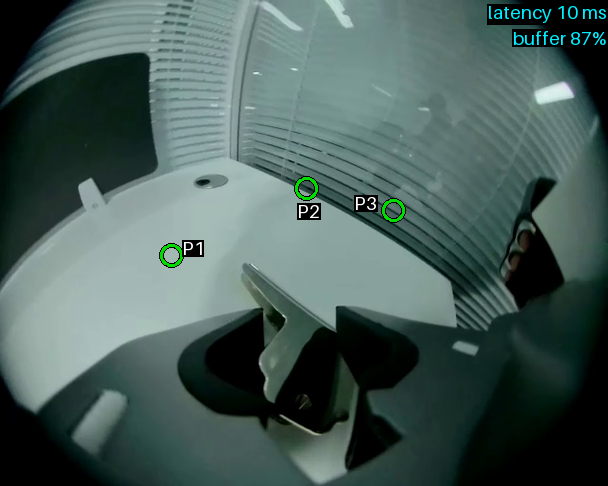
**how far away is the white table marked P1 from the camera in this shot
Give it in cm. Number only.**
13.2

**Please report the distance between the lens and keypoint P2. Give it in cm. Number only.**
34.4

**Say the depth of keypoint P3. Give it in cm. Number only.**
25.5

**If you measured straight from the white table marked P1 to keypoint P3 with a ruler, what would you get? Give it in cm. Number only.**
36.4

